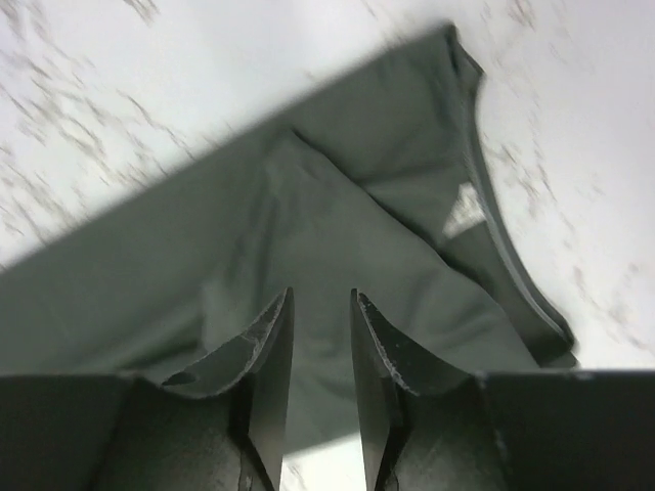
Input: what depth is the spot at (436, 384) at
Output: about 2.7 in
Input: Quick one: depth of the spot at (556, 81)?
Output: about 8.8 in
Input: Distance, the spot at (172, 332) to the spot at (556, 81)?
Output: about 11.4 in
Input: At what distance from the camera does the spot at (400, 184) appear?
Output: about 9.6 in
Input: What's the distance between the spot at (334, 37) and the spot at (236, 326)?
Output: about 7.3 in
Input: Which one is farther, camera-wise: the spot at (172, 332) or the spot at (334, 37)?
Output: the spot at (172, 332)
Input: Please tell me the depth of the spot at (236, 326) as seen from the camera.
Output: about 10.1 in
Input: How far is the spot at (407, 279) from where the picture was taken?
Output: about 10.1 in
